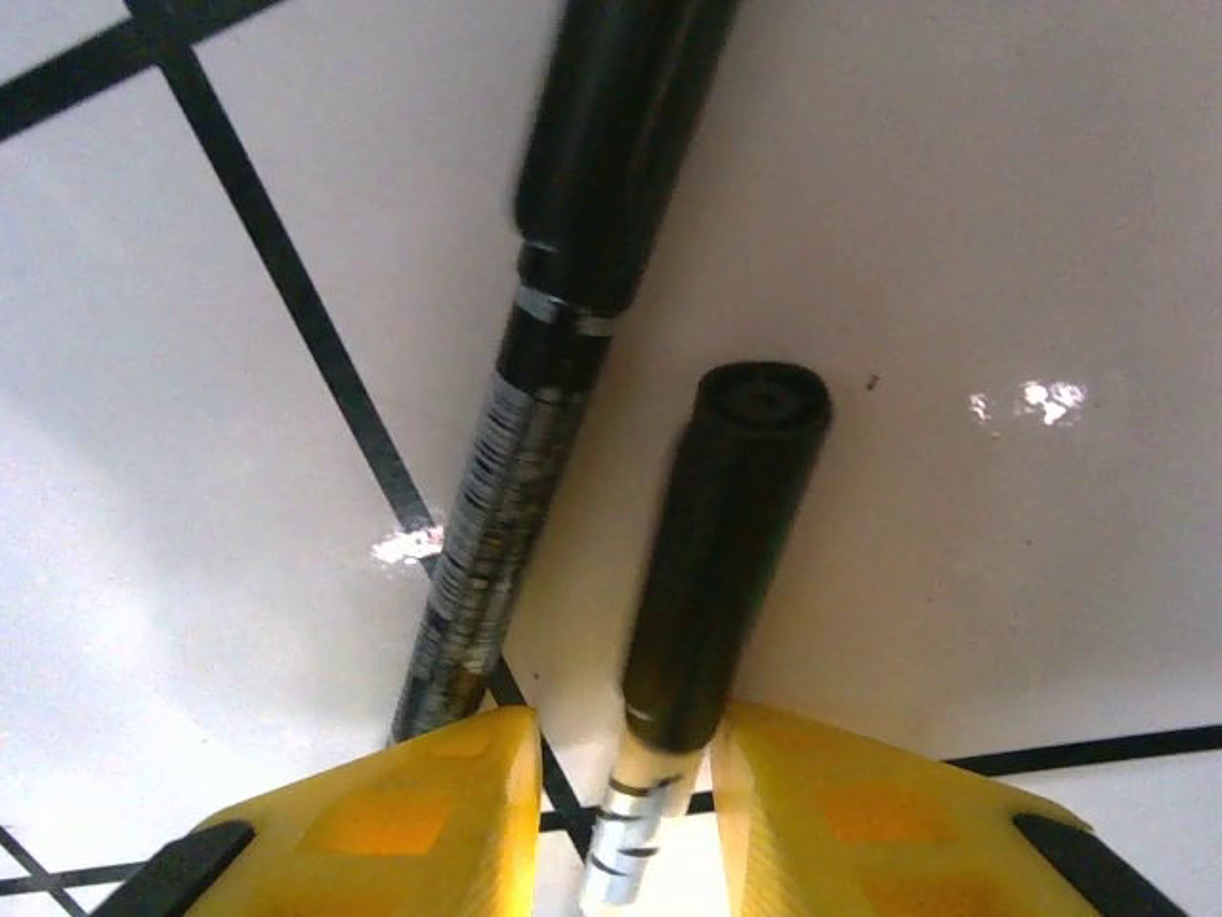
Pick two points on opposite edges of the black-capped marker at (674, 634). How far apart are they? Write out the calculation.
Real size ≈ 1.1 cm
Opposite edges: (636, 621), (740, 657)
Size in pixels = sqrt((740 - 636)^2 + (657 - 621)^2) = 110 px
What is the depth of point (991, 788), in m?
0.07
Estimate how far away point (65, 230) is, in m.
0.07
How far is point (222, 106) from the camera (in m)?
0.07
